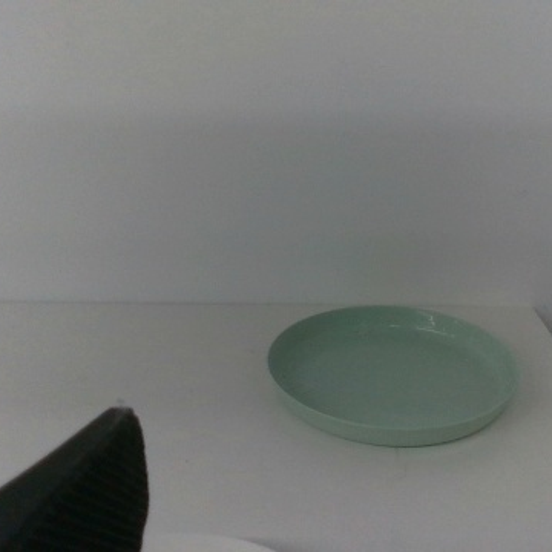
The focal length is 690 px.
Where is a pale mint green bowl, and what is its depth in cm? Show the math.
Pixel: (393, 374)
Edge pixels: (270, 376), (517, 376)
Size in the image = 517 - 270 = 247 px
Physical size ≈ 18.8 cm
Distance = focal length * physical size / size in the image = 690 * 18.8 / 247 = 52.5 cm
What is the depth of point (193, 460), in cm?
44.0
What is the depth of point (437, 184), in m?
0.632
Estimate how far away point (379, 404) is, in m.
0.511
